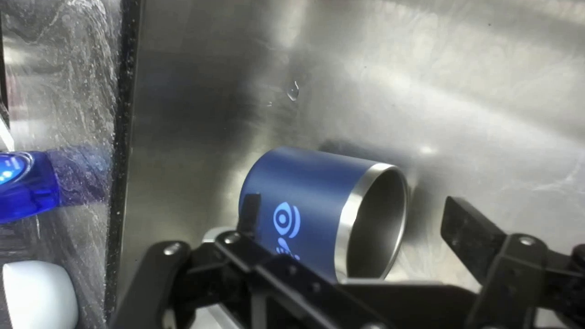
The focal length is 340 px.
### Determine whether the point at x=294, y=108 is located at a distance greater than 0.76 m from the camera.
no

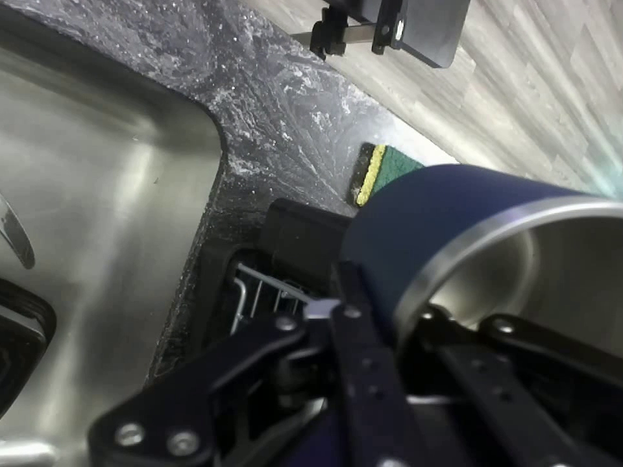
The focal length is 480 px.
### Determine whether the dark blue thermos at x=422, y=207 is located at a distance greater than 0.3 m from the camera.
no

